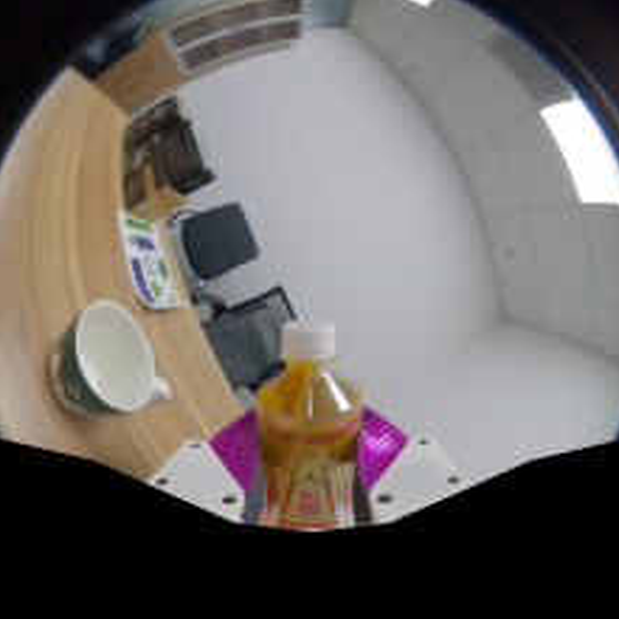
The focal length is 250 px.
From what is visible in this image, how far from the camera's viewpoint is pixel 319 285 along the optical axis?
1.568 meters

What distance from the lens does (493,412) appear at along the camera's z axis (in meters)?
0.979

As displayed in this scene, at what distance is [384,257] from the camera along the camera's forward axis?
1579 millimetres

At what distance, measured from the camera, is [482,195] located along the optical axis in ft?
4.691

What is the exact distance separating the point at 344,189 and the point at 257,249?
694mm

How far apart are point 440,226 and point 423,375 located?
114.4 cm

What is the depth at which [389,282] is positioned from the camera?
5.289 ft

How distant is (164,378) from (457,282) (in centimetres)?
195.8

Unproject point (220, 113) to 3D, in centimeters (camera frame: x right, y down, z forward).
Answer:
(-66.3, -143.8, 127.1)

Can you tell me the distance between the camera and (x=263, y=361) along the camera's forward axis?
1.103 meters

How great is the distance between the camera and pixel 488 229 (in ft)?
5.130

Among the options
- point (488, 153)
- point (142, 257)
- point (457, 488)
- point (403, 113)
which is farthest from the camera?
point (403, 113)

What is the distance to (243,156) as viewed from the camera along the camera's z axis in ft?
4.467

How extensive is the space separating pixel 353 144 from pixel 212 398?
172.1 centimetres

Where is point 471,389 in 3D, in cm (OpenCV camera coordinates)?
(104.0, 52.0, 126.8)

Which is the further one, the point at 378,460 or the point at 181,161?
the point at 181,161

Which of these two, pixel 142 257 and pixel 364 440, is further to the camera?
pixel 142 257
